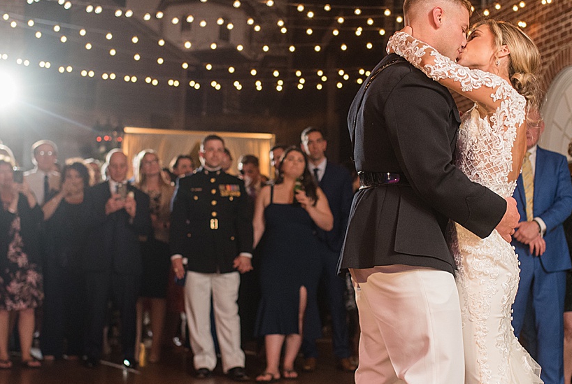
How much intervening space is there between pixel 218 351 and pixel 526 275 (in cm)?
326

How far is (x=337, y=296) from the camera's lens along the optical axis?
294 inches

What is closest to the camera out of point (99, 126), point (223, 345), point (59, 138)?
point (223, 345)

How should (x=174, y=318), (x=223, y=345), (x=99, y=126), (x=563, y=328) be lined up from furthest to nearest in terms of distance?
(x=99, y=126), (x=174, y=318), (x=223, y=345), (x=563, y=328)

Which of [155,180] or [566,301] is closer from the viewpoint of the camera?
[566,301]

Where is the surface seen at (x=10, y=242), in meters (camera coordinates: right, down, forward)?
(-1.97, 0.36, 7.23)

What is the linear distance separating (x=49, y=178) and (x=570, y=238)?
4.34 m

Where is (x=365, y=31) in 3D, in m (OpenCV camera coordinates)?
(1.49, -3.02, 18.81)

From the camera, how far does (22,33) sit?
21963mm

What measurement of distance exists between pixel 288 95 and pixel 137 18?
2128cm

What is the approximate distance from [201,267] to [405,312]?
4.22 m

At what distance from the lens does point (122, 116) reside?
3541cm

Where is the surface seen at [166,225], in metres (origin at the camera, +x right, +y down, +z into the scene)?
(-0.96, 0.27, 8.11)

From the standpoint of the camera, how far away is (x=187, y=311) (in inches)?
276

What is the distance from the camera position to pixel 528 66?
3.32 meters

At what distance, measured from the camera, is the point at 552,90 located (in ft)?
34.2

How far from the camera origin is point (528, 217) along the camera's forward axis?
5.25 metres

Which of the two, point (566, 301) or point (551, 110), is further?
point (551, 110)

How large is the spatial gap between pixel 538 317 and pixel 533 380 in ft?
8.51

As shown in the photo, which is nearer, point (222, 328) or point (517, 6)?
point (222, 328)

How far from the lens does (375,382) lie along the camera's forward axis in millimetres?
2925

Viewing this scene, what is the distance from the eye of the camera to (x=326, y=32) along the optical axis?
66.2 ft

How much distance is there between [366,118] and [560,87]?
313 inches
